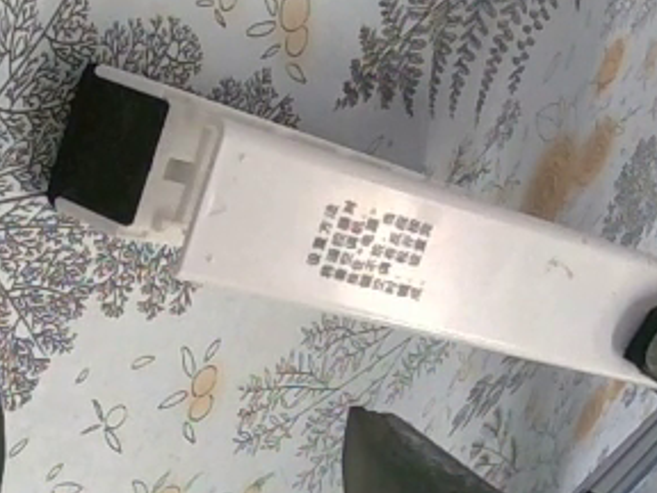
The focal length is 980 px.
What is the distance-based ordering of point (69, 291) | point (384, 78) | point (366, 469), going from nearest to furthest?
point (366, 469) → point (69, 291) → point (384, 78)

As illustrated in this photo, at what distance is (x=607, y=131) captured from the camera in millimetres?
436

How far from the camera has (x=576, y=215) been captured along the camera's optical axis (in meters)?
0.442

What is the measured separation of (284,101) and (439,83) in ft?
0.244

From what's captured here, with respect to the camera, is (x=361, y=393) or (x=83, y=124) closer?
(x=83, y=124)

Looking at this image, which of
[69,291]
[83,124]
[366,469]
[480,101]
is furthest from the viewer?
[480,101]

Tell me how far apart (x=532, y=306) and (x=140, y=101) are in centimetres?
9.2

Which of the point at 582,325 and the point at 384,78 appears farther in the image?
the point at 384,78

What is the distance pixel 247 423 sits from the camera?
282 millimetres

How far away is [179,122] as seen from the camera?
169mm

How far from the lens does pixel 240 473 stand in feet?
0.946

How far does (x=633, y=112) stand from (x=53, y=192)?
0.325m

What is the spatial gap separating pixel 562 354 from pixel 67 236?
0.108 meters

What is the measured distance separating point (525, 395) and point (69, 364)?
1.000ft

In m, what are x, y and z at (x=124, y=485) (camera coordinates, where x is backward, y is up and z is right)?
(-0.244, -0.061, -0.052)

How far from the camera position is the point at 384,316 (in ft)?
0.636

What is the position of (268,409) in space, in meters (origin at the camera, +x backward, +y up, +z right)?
(-0.289, -0.048, -0.019)

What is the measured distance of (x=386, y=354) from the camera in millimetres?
338

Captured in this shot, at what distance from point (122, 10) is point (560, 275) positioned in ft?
0.341

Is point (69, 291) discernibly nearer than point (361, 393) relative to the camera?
Yes

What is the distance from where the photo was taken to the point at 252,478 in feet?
0.968

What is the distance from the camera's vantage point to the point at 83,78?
185 millimetres

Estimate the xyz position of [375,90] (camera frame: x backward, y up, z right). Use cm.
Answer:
(-27.5, 4.2, 1.2)
